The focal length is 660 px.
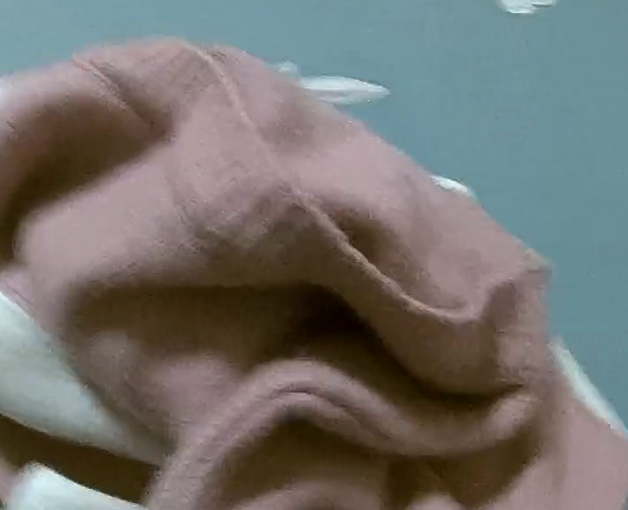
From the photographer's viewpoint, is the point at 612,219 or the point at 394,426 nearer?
the point at 394,426

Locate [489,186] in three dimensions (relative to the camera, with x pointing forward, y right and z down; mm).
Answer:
(359, 97, -41)

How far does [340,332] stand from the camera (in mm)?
152

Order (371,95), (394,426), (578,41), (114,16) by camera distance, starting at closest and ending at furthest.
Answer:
(394,426), (371,95), (578,41), (114,16)

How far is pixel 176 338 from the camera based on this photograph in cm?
14.1

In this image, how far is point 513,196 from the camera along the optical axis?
1.157 feet

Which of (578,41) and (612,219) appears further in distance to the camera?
(578,41)

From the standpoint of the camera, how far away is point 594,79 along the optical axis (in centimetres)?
44.5

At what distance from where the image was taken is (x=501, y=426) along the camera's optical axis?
15.9cm

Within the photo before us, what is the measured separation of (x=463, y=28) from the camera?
0.499 meters

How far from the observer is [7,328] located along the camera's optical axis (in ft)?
0.484

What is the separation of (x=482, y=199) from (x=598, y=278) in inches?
3.00

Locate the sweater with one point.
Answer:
(226, 241)

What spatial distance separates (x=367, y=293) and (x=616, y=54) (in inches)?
17.48

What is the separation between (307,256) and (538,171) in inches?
10.74

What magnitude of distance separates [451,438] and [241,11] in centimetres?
47.7

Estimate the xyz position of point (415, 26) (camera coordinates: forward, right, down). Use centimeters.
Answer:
(50.5, 8.4, -18.4)

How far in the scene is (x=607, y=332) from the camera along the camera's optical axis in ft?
0.933
